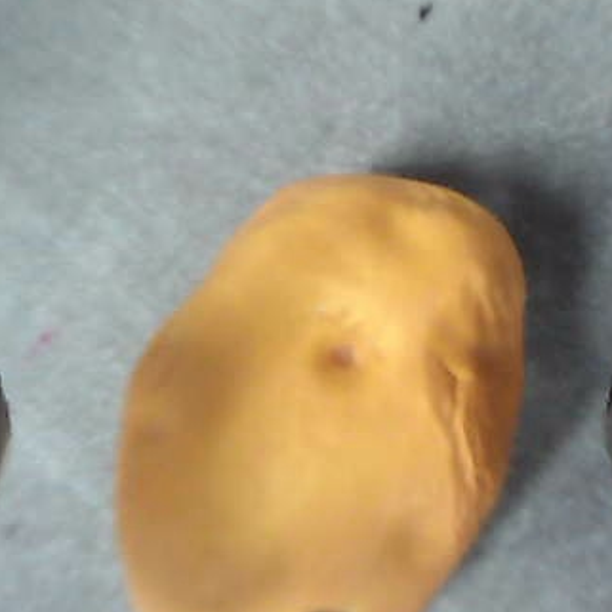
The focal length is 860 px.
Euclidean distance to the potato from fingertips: 10 mm
